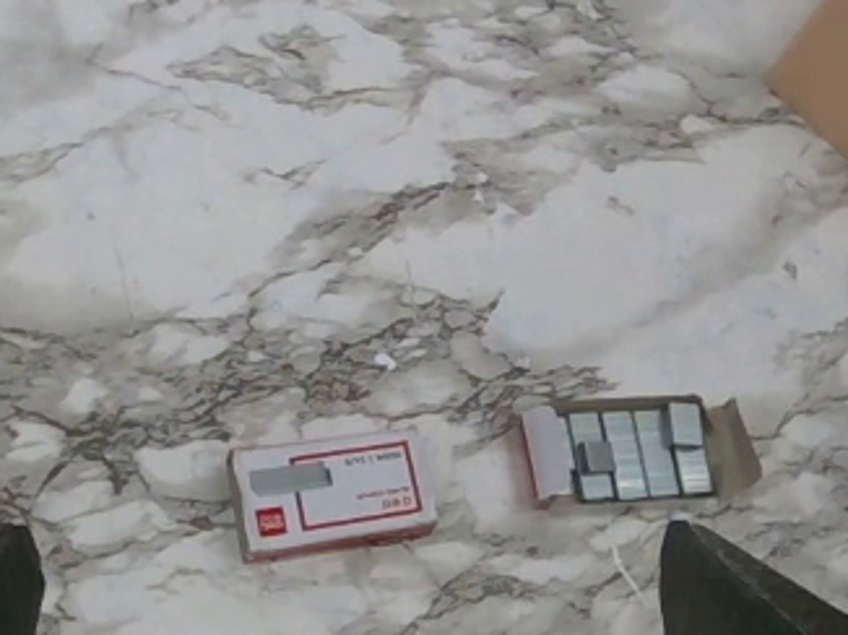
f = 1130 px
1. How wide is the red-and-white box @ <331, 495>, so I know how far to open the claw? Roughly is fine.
0.04m.
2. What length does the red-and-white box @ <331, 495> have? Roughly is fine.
0.07m.
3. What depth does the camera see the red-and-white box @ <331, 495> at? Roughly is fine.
0.39m.
